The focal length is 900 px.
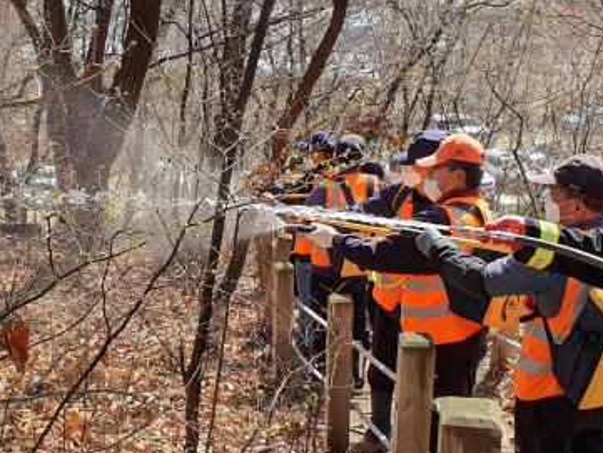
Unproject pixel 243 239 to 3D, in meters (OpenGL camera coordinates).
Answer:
(-0.38, -0.09, -5.78)

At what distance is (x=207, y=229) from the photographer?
641 centimetres

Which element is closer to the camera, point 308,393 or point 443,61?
point 308,393

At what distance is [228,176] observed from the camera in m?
5.10

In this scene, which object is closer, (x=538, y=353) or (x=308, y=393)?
(x=538, y=353)

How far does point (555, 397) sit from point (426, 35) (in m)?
12.5

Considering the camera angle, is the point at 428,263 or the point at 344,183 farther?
the point at 344,183

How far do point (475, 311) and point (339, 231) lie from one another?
1.96m

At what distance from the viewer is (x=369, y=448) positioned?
6.37 m

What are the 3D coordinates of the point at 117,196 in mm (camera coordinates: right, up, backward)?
(-1781, 287, -8678)

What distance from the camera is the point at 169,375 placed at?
21.0 feet

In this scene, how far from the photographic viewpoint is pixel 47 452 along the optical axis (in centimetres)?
528

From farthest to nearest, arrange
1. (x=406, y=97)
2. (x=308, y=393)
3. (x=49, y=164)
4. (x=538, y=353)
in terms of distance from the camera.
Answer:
(x=406, y=97) → (x=49, y=164) → (x=308, y=393) → (x=538, y=353)

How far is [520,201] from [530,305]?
1585 cm

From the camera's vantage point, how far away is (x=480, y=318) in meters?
4.56

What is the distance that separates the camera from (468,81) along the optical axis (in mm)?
19119

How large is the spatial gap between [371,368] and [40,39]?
6911 mm

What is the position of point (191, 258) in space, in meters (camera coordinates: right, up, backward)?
(-0.95, -0.28, -7.69)

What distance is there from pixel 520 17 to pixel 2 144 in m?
9.92

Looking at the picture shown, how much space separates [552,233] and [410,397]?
1440 mm

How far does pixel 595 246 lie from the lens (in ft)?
11.2

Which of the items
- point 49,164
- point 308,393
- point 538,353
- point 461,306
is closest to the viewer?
point 538,353

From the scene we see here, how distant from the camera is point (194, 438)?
4845mm
